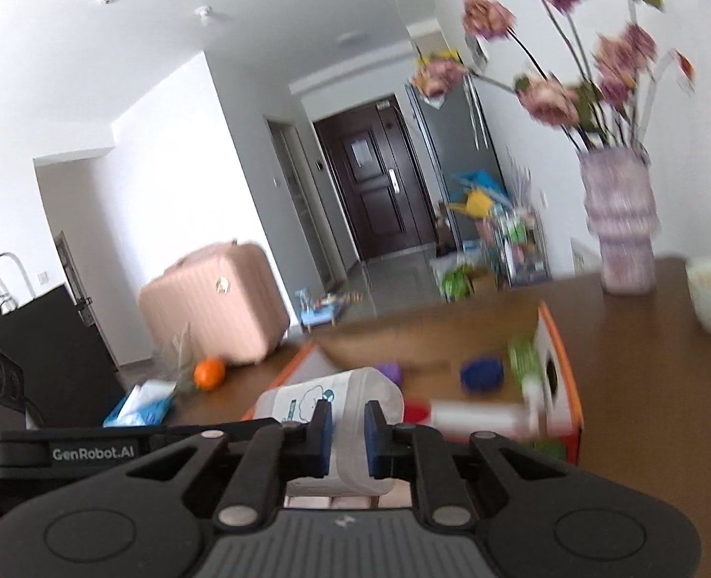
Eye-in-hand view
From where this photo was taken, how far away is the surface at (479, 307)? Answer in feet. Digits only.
2.1
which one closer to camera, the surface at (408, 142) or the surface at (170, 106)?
surface at (170, 106)
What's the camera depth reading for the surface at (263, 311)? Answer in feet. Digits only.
2.3
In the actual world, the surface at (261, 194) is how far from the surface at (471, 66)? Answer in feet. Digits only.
6.7
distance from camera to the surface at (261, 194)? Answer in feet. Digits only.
10.0
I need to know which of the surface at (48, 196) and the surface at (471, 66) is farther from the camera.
surface at (48, 196)
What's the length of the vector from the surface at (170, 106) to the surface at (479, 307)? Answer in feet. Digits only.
10.8
